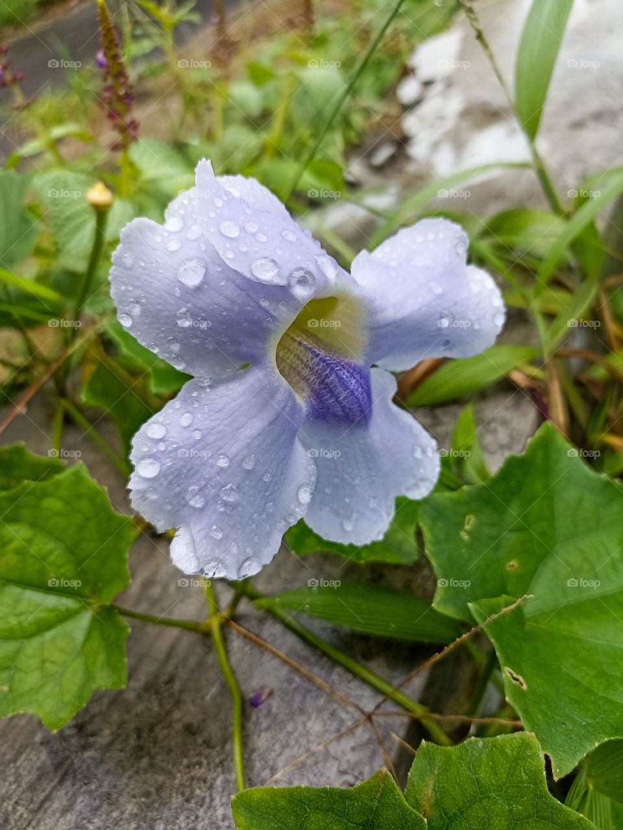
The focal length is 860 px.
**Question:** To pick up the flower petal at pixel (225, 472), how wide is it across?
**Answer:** 1.2 in

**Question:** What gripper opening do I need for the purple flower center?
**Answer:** 0.6 in

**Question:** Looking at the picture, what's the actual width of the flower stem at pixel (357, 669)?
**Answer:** 0.1 in

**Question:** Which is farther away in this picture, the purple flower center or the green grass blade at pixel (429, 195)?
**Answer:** The green grass blade

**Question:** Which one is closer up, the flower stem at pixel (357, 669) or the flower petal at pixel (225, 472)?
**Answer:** The flower petal

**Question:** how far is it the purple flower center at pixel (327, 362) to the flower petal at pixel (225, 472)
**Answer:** 1.2 in

